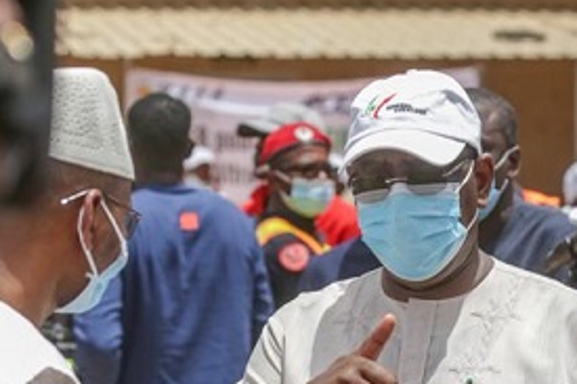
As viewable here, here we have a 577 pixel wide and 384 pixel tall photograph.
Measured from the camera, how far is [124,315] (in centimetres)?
754

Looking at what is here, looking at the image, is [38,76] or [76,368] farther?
[76,368]

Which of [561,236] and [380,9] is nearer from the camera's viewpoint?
[561,236]

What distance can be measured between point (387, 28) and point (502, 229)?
625 inches

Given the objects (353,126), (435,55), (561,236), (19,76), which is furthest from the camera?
(435,55)

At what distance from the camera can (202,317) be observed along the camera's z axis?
24.9 feet

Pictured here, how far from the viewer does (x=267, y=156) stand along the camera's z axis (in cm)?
904

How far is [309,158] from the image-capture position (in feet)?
29.5

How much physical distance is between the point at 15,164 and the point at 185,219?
628 cm

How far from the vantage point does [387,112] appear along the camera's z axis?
433cm

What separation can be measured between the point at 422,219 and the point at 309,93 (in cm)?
1210

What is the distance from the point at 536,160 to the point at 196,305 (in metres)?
15.9

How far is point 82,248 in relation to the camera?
12.1ft

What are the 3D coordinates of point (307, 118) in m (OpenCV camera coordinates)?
(0.09, -0.33, 10.21)

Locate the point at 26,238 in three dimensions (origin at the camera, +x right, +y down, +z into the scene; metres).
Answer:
(-0.41, 0.07, 3.55)

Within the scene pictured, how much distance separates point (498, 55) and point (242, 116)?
7024 millimetres

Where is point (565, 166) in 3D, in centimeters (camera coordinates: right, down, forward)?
(287, -26, 2325)

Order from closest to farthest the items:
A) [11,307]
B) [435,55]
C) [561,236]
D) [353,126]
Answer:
[11,307] < [353,126] < [561,236] < [435,55]

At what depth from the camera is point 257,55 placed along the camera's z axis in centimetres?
2131

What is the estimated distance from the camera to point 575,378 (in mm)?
3960

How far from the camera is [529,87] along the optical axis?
2307 cm

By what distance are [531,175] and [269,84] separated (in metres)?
7.92

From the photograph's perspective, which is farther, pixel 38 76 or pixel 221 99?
pixel 221 99
